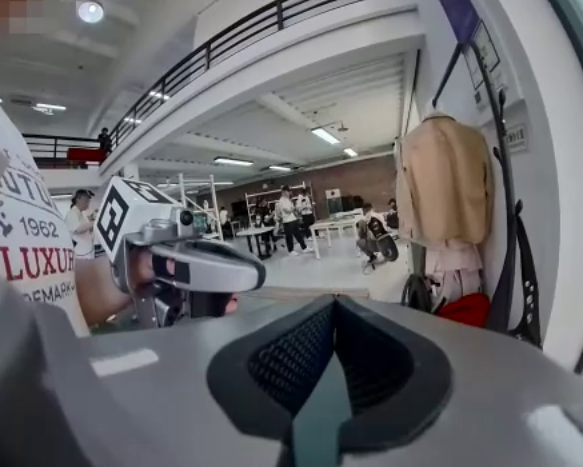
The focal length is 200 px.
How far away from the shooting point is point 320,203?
5.50 m

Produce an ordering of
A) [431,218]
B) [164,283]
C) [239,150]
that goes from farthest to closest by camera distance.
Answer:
[239,150]
[431,218]
[164,283]

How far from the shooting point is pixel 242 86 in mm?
1959

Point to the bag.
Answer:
(530, 296)

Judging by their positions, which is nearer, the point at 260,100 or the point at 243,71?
the point at 243,71

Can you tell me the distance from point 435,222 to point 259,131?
3980 mm

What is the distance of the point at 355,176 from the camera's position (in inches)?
193.11

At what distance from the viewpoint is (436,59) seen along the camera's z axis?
2.999ft

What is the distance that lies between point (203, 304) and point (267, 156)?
5.20 metres

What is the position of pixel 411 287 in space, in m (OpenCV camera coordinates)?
(0.783, 0.394, 1.205)

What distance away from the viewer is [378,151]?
4479 mm

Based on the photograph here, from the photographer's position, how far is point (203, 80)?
2.15 m

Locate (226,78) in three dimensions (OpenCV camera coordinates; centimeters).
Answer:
(-89.4, -181.7, 204.0)

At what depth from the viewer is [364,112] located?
3.34 meters

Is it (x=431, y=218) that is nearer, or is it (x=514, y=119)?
(x=514, y=119)

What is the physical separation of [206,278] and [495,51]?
42.29 inches

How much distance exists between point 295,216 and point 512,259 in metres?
4.59

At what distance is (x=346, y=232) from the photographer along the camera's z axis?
18.123 feet
